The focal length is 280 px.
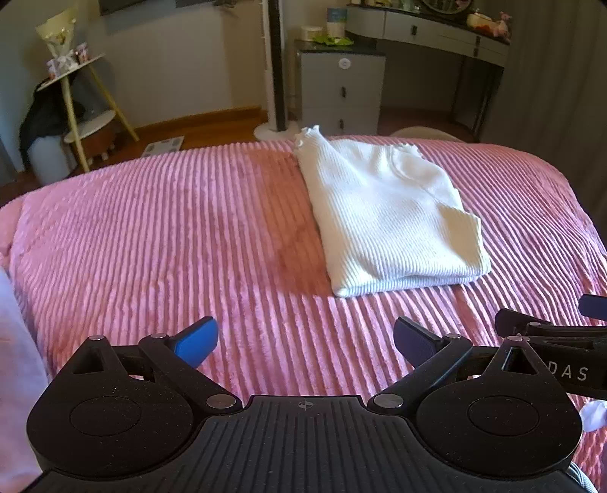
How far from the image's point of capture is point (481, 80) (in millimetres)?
1274

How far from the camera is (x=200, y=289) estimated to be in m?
0.32

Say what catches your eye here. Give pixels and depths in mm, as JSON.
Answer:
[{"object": "pink ribbed bedspread", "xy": [151, 235], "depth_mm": 364}, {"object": "yellow-legged shelf stand", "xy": [94, 125], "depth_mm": 1256}]

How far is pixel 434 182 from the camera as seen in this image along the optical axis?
39.0cm

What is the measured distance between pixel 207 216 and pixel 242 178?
4.02 inches

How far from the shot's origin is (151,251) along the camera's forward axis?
1.141ft

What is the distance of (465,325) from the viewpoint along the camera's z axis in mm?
288

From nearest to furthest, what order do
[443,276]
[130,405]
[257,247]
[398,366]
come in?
[130,405] < [398,366] < [443,276] < [257,247]

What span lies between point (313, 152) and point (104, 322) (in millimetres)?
398

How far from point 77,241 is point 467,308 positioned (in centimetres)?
59.0

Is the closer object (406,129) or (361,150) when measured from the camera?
(361,150)

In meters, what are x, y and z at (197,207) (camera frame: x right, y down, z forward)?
(-0.161, -0.066, 0.394)

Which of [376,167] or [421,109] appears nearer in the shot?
[376,167]

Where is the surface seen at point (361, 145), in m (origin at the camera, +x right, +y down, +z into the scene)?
(0.093, -0.182, 0.457)

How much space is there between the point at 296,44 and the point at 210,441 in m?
1.59

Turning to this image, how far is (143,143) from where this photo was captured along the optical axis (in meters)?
1.58

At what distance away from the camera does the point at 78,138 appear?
114.3 centimetres

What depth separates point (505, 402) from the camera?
5.1 cm
